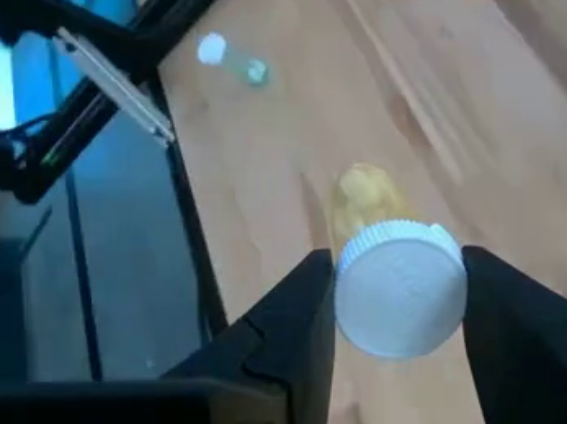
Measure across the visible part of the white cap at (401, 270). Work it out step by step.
Real span ≈ 2.8 cm
Endpoints: (401, 220), (401, 357)
Apparent span = 357 − 220 = 137 px
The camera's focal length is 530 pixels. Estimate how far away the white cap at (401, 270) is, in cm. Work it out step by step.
Distance = focal length × real span ÷ apparent span = 530 × 2.8 ÷ 137 = 10.8 cm
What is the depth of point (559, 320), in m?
0.07
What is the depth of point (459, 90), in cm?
35.9
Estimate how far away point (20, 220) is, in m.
2.48
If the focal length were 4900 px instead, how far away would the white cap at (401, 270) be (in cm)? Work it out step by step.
Distance = focal length × real span ÷ apparent span = 4900 × 2.8 ÷ 137 = 100.1 cm
